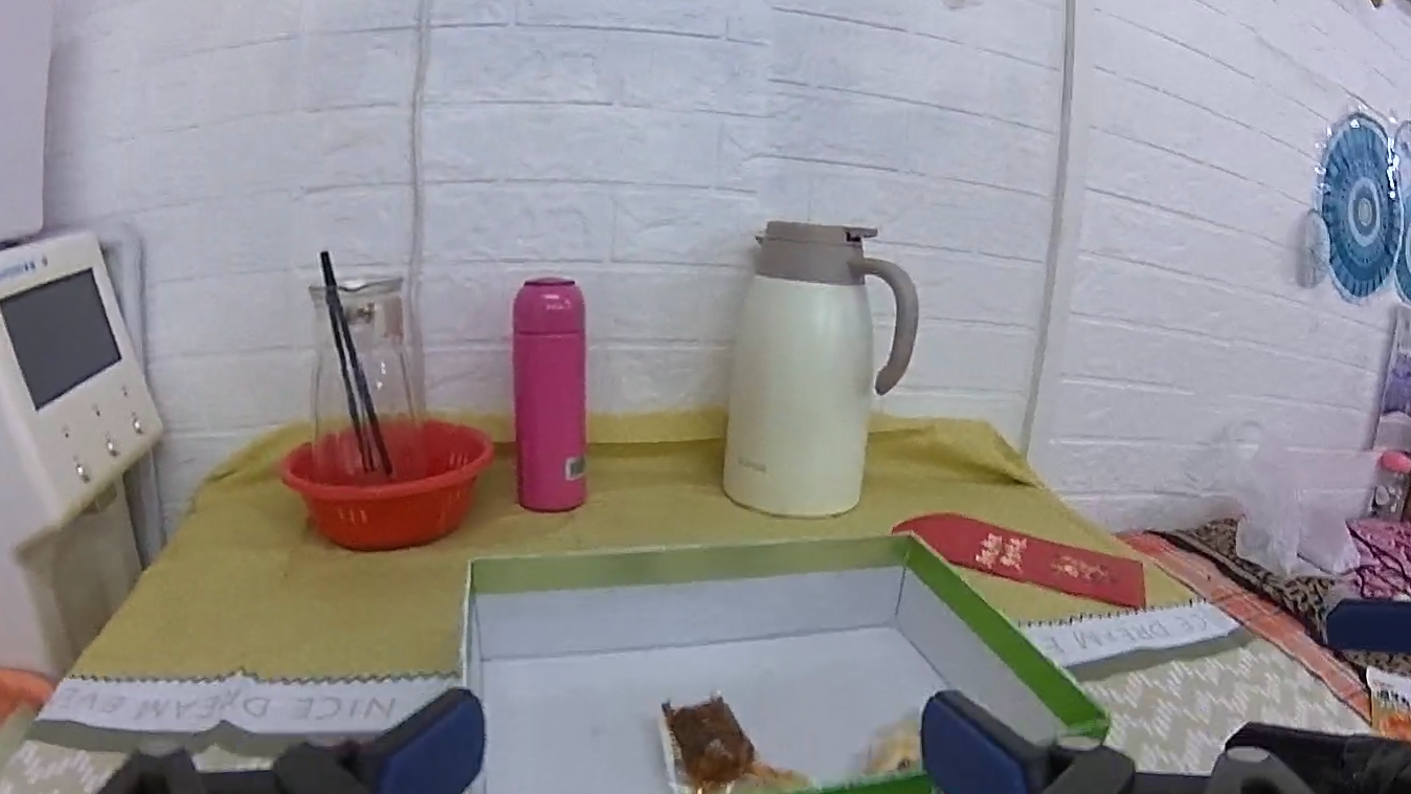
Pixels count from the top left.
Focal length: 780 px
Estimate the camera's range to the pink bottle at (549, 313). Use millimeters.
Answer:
625mm
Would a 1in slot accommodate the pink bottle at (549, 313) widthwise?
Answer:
no
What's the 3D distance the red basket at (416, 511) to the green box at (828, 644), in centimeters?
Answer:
32.5cm
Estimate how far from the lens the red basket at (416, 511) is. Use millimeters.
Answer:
572mm
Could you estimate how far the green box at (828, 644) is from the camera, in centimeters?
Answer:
49.9cm
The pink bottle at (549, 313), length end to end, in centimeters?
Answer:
20.4cm
